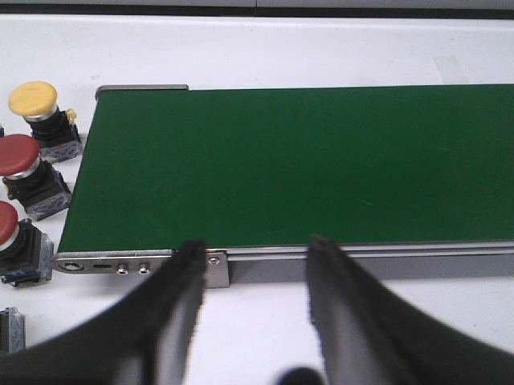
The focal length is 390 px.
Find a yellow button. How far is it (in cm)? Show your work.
Position in the image: (34, 98)
Endpoints: (10, 98), (56, 98)
Size in pixels = 56 - 10 = 46 px
Actual size: about 3.6 cm
Distance = focal length * actual size / size in pixels = 390 * 3.6 / 46 = 30.5 cm
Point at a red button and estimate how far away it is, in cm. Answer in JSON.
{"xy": [18, 148], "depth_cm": 29.6}
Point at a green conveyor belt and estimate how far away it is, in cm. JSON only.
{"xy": [229, 168], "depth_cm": 29.8}
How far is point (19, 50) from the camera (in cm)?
46.8
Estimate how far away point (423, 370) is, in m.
0.060
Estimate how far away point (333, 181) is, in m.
0.293
